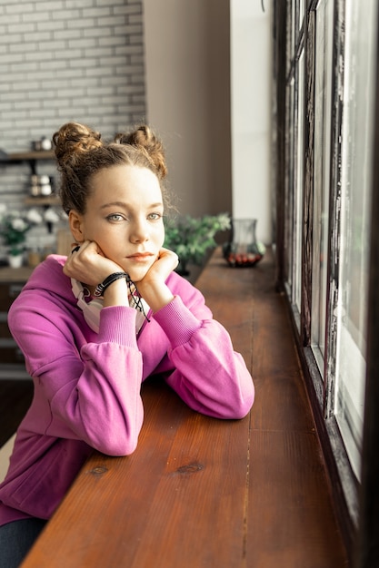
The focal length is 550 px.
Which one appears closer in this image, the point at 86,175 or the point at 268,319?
the point at 86,175

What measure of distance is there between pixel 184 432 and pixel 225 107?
3350 millimetres

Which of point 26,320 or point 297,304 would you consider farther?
point 297,304

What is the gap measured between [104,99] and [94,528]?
4.33m

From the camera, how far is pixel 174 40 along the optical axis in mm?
3924

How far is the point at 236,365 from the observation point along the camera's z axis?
113 centimetres

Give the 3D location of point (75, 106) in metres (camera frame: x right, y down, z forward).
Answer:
(-0.97, -1.51, 4.68)

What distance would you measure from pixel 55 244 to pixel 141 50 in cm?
180

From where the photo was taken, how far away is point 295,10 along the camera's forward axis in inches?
70.1

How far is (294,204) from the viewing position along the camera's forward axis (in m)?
1.89

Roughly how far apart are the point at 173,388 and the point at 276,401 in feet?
0.77

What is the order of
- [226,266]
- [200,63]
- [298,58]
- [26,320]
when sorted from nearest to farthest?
[26,320]
[298,58]
[226,266]
[200,63]

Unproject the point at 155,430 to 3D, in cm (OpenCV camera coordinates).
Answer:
(-6, 28, 105)

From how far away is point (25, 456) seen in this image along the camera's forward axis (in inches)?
45.6

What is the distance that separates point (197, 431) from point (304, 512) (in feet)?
1.03

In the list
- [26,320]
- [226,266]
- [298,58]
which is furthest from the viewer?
[226,266]

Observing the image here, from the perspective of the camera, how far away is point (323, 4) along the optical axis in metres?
1.17

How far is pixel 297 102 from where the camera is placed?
184 centimetres

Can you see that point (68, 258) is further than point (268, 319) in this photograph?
No

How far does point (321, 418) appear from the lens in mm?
981

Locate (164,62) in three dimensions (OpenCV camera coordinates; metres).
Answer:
(-0.18, -1.60, 3.96)

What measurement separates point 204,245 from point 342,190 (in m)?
2.20

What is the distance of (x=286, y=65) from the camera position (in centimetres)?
221
